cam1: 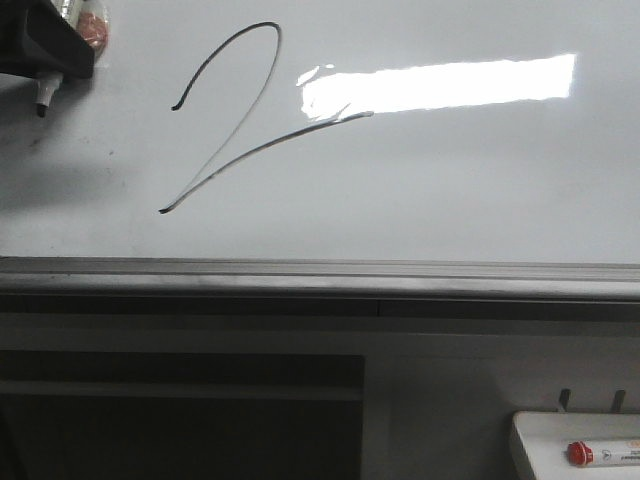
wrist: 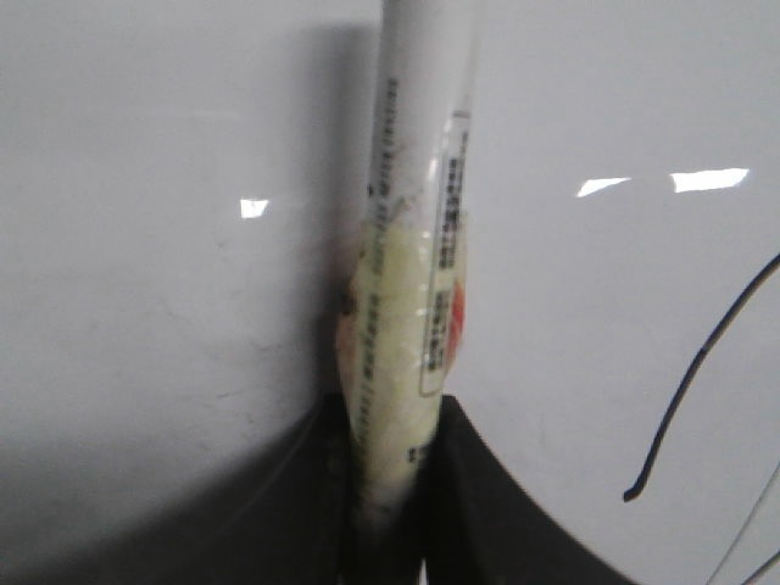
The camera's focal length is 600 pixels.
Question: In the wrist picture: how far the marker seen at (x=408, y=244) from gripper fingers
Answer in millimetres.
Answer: about 52 millimeters

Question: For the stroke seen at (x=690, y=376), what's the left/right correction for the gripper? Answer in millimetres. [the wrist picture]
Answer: right: 68 millimeters

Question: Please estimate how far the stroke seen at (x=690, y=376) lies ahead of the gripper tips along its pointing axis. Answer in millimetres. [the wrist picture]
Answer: about 20 millimeters

